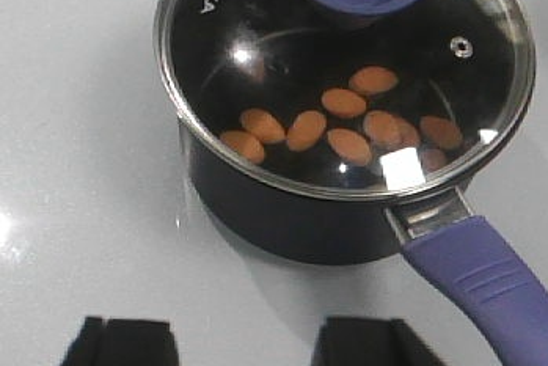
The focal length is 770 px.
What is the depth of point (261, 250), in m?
0.40
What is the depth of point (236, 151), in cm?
33.4
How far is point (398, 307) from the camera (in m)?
0.39
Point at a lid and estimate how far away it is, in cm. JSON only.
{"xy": [407, 90], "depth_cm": 35.9}
